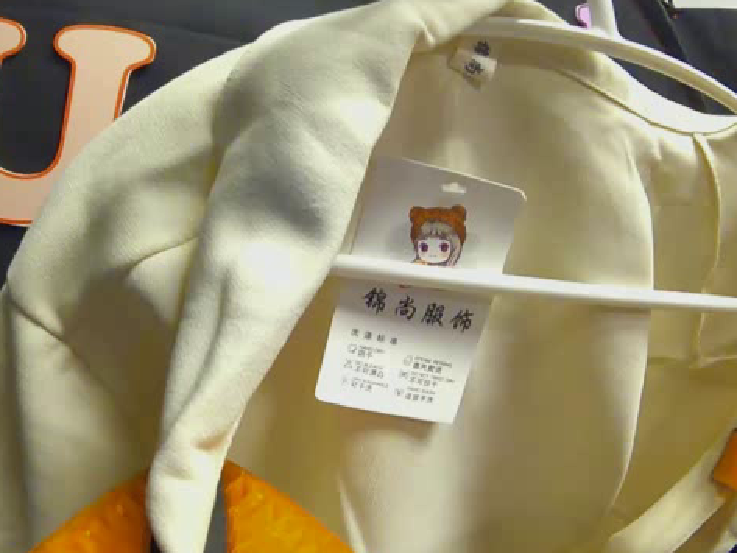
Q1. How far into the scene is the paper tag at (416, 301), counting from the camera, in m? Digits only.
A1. 0.160

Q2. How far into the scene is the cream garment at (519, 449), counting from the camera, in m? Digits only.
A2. 0.190

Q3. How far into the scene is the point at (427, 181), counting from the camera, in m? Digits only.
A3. 0.155

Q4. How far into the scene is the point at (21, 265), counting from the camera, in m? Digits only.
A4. 0.118

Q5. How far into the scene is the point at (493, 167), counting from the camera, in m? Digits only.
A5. 0.170

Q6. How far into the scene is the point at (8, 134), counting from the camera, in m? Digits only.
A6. 0.508

